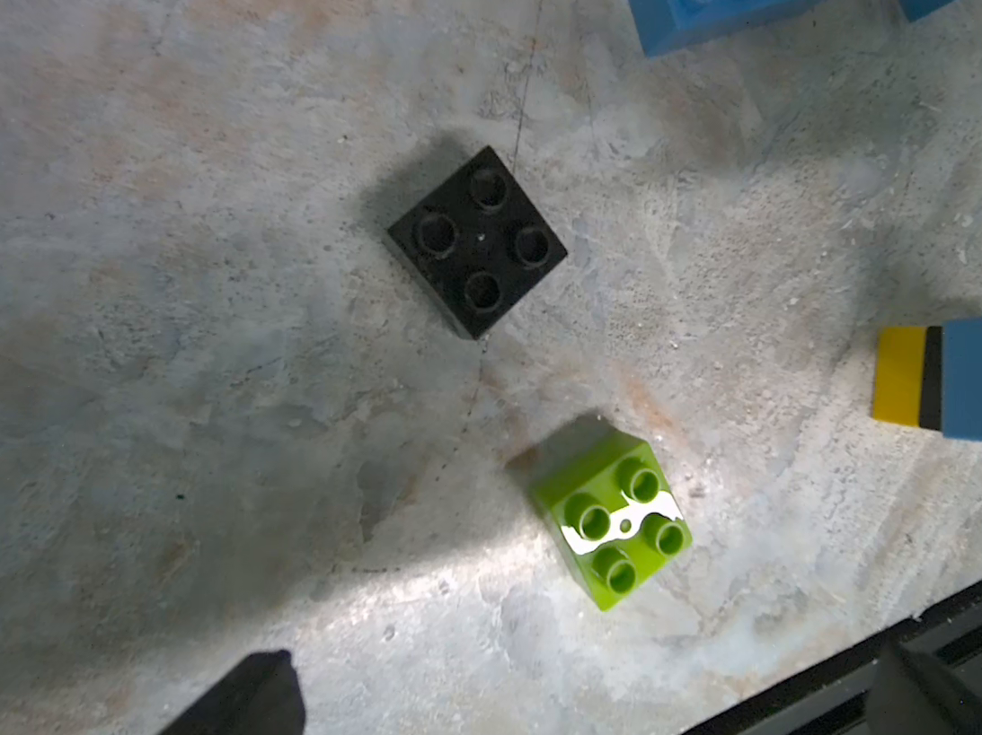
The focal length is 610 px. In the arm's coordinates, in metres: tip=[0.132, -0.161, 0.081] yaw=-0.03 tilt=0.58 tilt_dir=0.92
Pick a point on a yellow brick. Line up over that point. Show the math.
Yellow brick: at (901, 346)
Going straight down, the gripper lands at: (484, 532)
Error right in the picture ~ 0.138 m
Error up in the picture ~ 0.047 m
Picture right, in the arm's axes = (cos(yaw), sin(yaw)) = (cos(-0.03), sin(-0.03)) = (1.000, -0.030)
Picture up, in the arm's axes = (-sin(yaw), cos(yaw)) = (0.030, 1.000)
Move = error right * picture right + error up * picture up = 0.138 * (1.000, -0.030) + 0.047 * (0.030, 1.000) = (0.139, 0.043) m
Target = tip + move = (0.132, -0.161) + (0.139, 0.043) = (0.271, -0.118) m
Distance to move = sqrt(0.139**2 + 0.043**2) = 0.145 m
Already lined up (within 0.02 m)? 0.145 >= 0.02, so no
